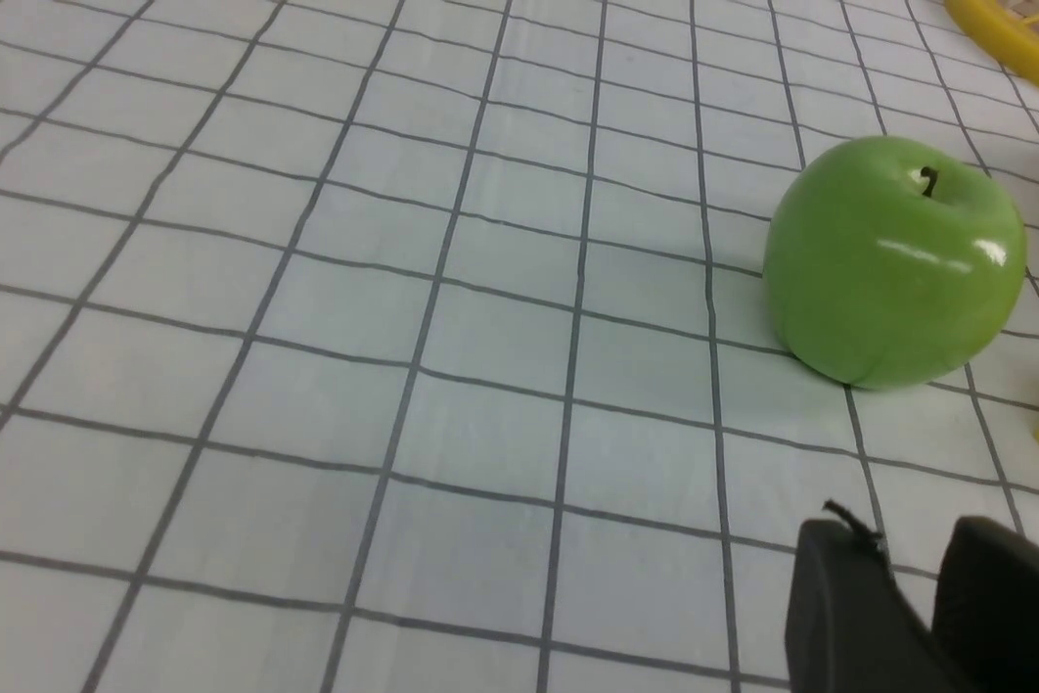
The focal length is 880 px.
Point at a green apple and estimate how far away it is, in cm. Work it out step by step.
Pixel: (894, 262)
Edges: (777, 210), (1004, 324)
Apparent size = √((1004 − 777)² + (324 − 210)²) = 254 px
Real size ≈ 7.7 cm
Distance from the camera = focal length × real size / apparent size = 880 × 7.7 / 254 = 26.7 cm
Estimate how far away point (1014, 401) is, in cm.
31.6
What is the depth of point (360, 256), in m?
0.296
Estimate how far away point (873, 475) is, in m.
0.279
